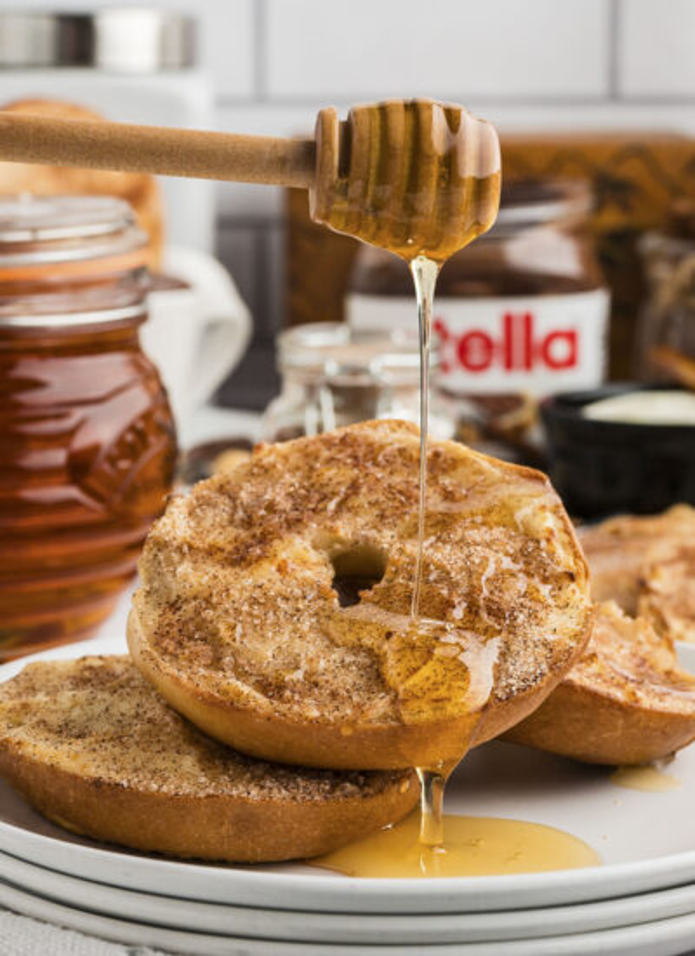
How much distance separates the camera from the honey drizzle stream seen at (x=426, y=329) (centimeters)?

50.0 centimeters.

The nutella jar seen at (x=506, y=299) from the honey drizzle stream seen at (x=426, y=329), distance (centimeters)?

33.9 centimeters.

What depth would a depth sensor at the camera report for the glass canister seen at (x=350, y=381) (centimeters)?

70.4 centimeters.

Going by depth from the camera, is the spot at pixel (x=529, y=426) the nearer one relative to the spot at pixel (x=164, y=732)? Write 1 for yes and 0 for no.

0

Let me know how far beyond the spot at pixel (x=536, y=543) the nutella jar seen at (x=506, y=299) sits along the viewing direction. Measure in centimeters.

33.6 centimeters.

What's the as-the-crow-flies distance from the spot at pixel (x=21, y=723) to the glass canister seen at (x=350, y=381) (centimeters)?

22.8 centimeters.

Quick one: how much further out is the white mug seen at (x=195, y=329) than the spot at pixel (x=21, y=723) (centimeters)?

26.5 centimeters.

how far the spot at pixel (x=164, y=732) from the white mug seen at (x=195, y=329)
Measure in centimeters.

29.2 centimeters.

